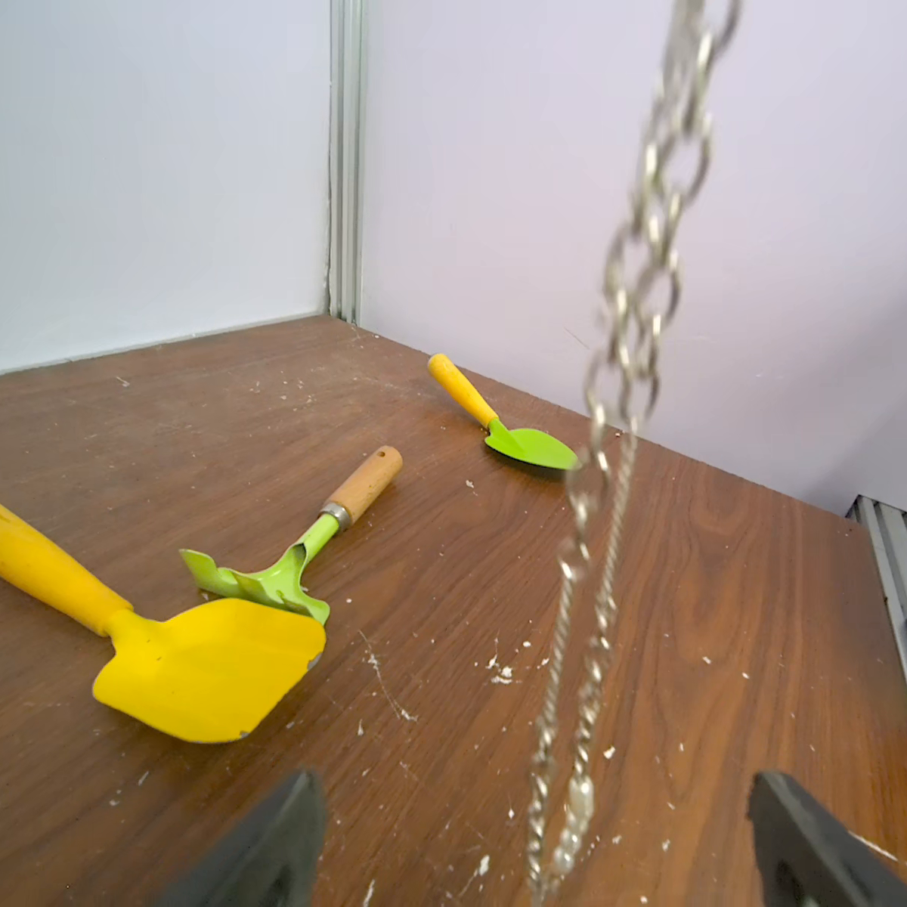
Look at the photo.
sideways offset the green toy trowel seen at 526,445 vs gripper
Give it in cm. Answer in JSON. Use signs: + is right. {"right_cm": -0.3}
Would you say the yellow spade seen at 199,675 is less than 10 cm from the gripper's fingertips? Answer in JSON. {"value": false}
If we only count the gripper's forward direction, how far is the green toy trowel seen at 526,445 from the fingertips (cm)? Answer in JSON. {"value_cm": 38.3}
